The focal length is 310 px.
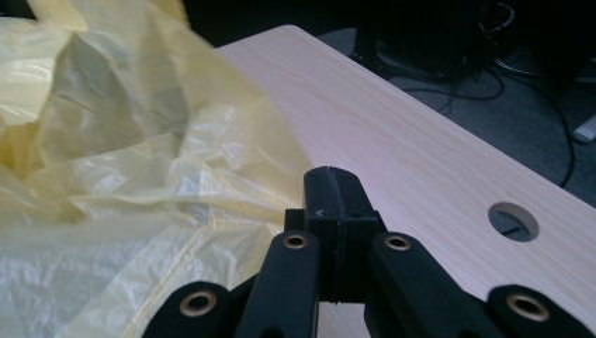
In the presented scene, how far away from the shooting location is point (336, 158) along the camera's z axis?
1.297 feet

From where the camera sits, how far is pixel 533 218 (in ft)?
1.072

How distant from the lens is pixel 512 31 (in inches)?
61.94

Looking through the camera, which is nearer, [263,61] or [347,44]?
[263,61]

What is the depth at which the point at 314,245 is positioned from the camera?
7.0cm

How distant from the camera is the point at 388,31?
1.540 meters

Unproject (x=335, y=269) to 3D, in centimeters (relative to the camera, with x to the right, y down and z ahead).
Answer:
(1.0, 2.6, 8.0)

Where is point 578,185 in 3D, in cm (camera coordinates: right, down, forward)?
(107.9, 6.3, 116.6)

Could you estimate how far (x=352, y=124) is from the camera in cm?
43.6

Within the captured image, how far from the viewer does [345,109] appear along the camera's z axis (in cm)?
45.9

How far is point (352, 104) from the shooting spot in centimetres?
46.5

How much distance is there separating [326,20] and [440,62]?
1.992 ft

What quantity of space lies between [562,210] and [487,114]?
4.354 feet

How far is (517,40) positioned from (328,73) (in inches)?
66.19

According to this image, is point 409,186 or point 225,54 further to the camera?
point 225,54

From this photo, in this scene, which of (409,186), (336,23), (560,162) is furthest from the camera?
(336,23)

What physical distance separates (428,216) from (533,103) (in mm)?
1604

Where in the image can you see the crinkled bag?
(106, 141)
